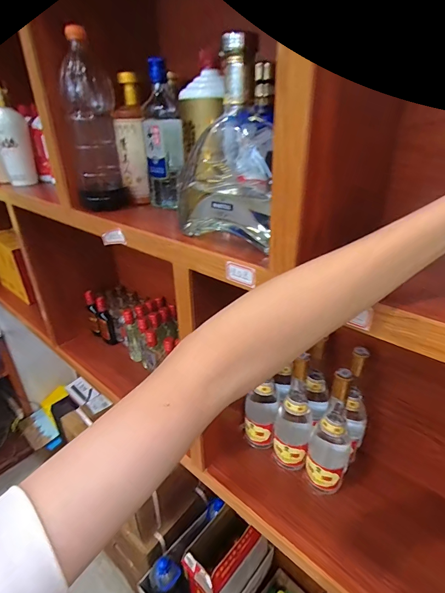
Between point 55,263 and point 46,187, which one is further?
point 55,263

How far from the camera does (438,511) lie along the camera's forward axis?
0.60 meters

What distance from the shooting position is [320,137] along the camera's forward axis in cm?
31.2

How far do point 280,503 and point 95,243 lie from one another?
879 millimetres

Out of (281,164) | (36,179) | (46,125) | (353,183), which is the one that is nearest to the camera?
(281,164)

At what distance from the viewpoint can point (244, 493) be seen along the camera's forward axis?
0.68 m

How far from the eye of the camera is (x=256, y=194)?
40.6cm

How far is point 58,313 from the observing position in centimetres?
132.2

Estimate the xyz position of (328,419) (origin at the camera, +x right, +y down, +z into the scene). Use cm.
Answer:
(18.7, 21.7, 59.3)

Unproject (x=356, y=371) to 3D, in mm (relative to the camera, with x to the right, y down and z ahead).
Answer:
(237, 132, 594)

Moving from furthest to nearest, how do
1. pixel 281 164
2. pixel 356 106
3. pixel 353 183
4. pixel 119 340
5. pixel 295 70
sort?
pixel 119 340, pixel 353 183, pixel 356 106, pixel 281 164, pixel 295 70

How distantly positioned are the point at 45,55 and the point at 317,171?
1.843ft

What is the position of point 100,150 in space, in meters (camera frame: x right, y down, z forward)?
(-0.228, -0.274, 0.630)

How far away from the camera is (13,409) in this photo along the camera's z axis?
1.89m

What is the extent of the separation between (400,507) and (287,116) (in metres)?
0.68

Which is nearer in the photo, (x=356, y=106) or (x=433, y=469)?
(x=356, y=106)

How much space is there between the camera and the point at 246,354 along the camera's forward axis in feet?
0.79

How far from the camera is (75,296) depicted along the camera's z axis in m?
1.30

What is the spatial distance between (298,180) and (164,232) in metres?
0.40

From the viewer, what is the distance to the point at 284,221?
338mm

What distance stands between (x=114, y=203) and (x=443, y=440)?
765 millimetres

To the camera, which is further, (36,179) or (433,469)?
(36,179)

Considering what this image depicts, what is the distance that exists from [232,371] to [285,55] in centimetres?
25.9
